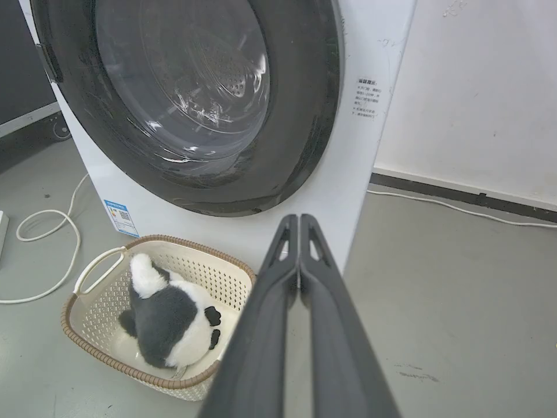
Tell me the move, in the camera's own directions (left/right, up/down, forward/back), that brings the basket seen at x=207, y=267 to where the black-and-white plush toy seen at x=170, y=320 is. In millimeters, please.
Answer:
left 32, down 68, back 108
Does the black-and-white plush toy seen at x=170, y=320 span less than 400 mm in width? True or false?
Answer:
true
